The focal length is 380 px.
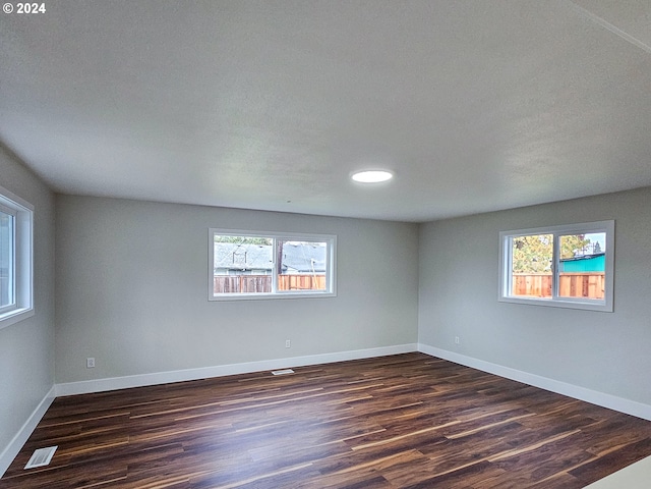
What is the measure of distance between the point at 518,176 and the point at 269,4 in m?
2.79

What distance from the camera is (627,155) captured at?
8.70ft

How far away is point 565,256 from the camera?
14.9ft

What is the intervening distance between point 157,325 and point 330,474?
3.02m

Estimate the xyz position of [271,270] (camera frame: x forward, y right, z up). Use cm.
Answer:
(556, -80, -38)

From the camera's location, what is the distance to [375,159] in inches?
109

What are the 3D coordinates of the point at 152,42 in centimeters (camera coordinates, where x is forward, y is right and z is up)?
(133, -61, 71)

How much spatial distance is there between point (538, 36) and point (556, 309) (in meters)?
4.10

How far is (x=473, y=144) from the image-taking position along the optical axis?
2393 mm

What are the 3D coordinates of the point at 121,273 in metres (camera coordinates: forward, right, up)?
(4.57, -2.47, -0.35)

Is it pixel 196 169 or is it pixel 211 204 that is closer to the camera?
pixel 196 169

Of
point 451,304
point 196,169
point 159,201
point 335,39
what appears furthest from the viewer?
point 451,304

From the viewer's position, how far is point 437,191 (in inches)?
153

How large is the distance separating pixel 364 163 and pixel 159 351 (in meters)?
3.60

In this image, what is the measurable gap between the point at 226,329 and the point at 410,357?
3.05m

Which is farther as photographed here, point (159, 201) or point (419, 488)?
point (159, 201)

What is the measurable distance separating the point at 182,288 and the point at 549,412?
4432mm

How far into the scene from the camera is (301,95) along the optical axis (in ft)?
5.72

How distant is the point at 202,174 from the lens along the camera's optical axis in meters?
3.31

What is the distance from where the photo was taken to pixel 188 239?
16.2 feet

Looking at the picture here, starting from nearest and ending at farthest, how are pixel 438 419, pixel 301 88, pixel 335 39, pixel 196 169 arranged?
pixel 335 39, pixel 301 88, pixel 196 169, pixel 438 419

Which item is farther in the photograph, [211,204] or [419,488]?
[211,204]

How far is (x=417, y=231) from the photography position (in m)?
6.73
